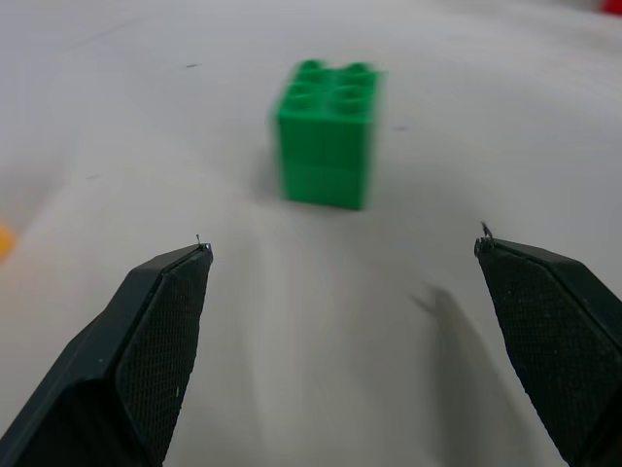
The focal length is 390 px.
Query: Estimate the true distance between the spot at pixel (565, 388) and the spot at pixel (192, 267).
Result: 78 mm
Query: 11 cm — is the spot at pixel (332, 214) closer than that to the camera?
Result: No
